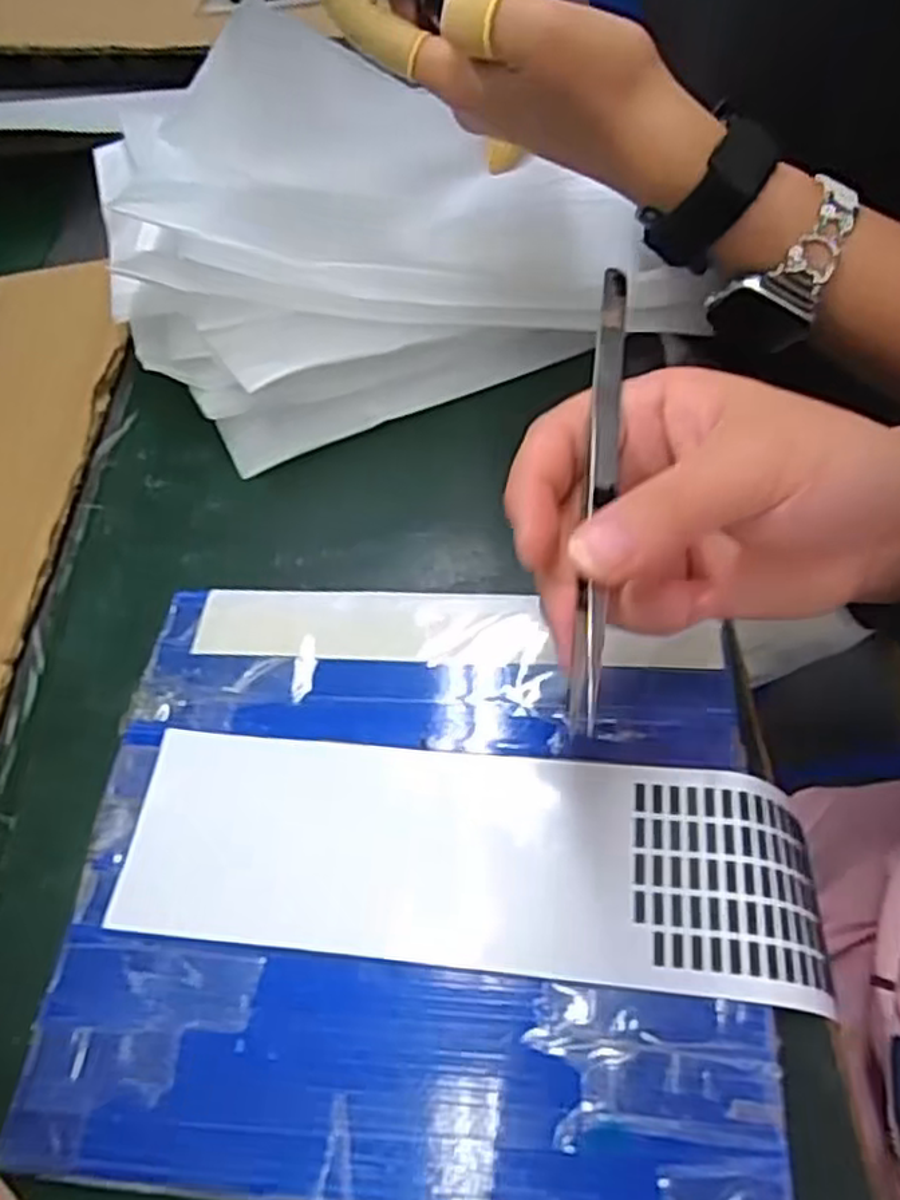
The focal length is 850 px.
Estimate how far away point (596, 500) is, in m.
0.23
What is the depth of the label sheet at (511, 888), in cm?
25.8
